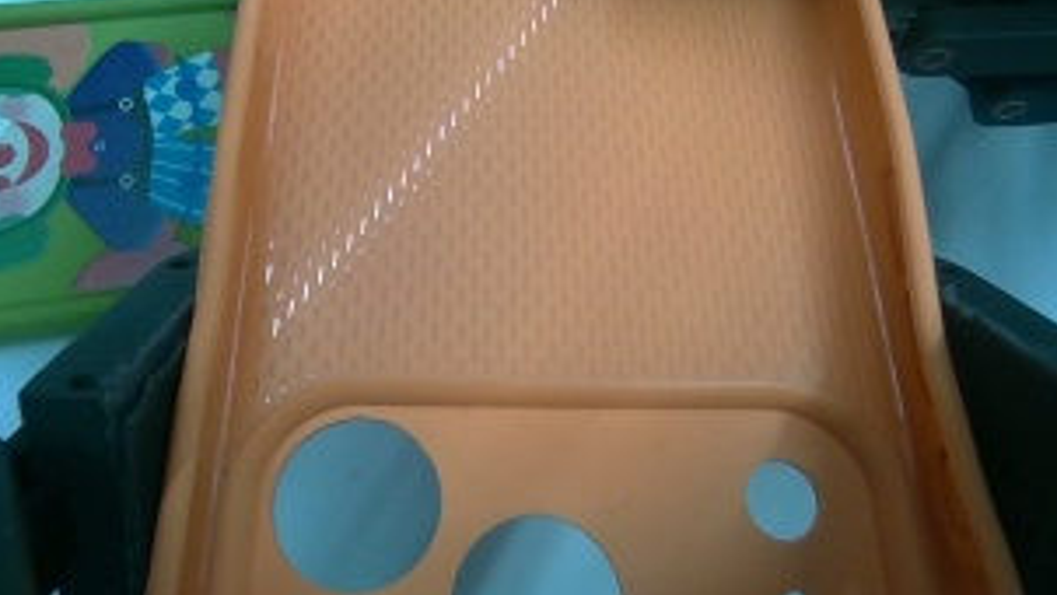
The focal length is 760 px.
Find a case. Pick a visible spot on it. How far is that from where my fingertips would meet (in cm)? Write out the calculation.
Where the fingertips would meet: pixel (547, 285), depth ≈ 11.4 cm
Case: pixel (582, 271), depth ≈ 7.8 cm
Forward = object depth - fingertip depth = 7.8 - 11.4 = -3.6 cm
Right of the fingertips ≈ 0.1 cm
Down from the fingertips ≈ -0.4 cm
Distance = √(forward² + right² + down²) = √((-3.6)² + 0.1² + (-0.4)²) = 3.6 cm
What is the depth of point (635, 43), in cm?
8.9
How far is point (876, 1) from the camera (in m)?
0.087
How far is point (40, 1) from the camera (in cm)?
16.9
